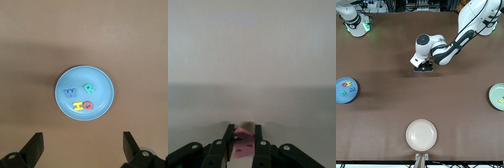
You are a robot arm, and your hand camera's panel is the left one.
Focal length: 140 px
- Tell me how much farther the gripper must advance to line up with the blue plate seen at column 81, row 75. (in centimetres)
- ~30.3 cm.
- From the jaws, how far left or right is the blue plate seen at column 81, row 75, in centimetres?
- 2.4 cm to the left.
